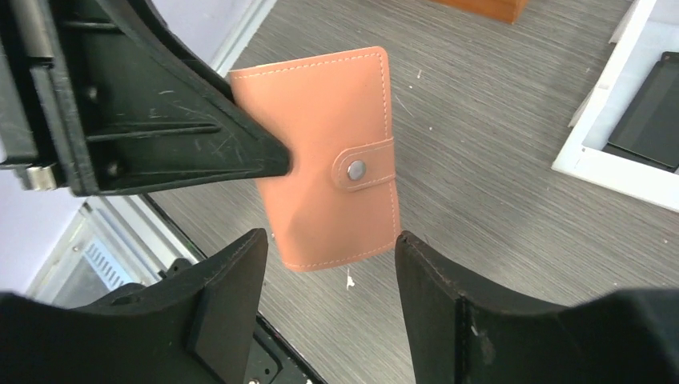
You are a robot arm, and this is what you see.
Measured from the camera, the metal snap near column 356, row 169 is 165 mm away.
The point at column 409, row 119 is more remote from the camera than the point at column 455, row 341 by 311 mm.
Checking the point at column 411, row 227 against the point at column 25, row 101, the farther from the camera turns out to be the point at column 411, row 227.
